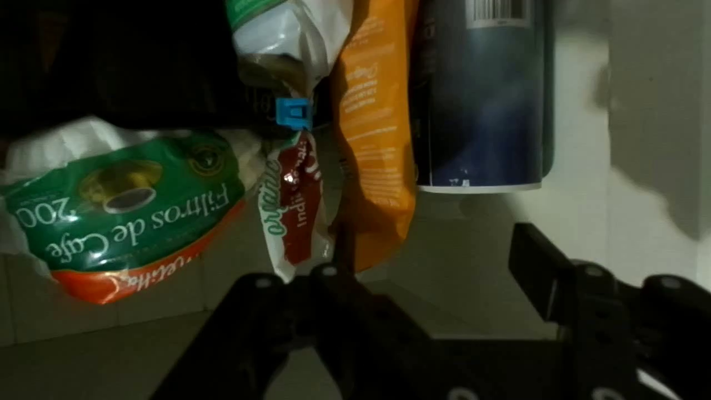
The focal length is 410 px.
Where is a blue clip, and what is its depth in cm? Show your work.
Location: (293, 114)
Edges: (275, 114), (310, 114)
Size in pixels = 310 - 275 = 35 px
Actual size: about 1.7 cm
Depth = focal length * actual size / size in pixels = 410 * 1.7 / 35 = 19.9 cm
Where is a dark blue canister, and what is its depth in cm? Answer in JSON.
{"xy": [480, 111], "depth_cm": 23.7}
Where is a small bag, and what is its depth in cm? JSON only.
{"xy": [300, 206], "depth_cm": 23.8}
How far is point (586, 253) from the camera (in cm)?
25.7
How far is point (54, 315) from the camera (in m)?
0.378
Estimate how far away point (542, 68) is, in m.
0.246
